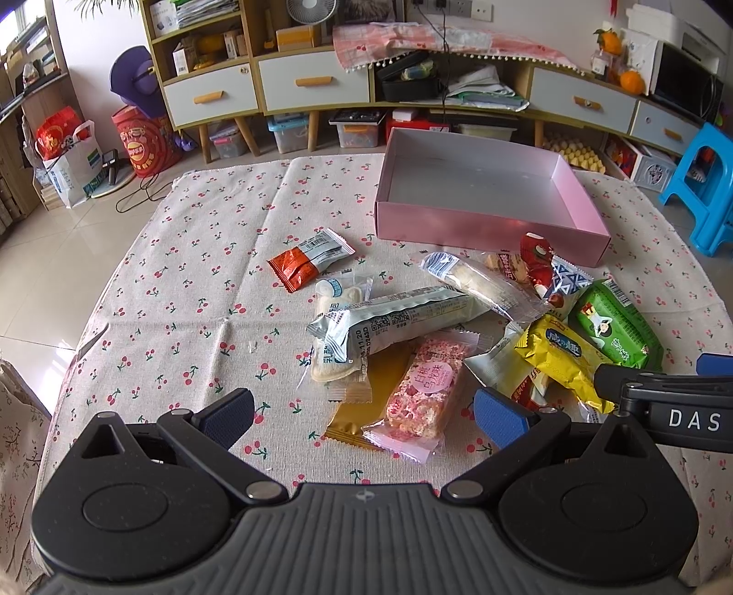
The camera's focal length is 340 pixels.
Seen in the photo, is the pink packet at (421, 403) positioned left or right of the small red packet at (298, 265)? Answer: right
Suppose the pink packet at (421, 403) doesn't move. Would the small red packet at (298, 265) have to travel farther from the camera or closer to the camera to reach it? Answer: closer
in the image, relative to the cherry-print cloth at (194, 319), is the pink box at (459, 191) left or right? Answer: right
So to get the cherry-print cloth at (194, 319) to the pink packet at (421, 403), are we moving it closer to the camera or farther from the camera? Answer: closer
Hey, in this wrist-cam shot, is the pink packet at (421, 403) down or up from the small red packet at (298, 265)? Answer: down
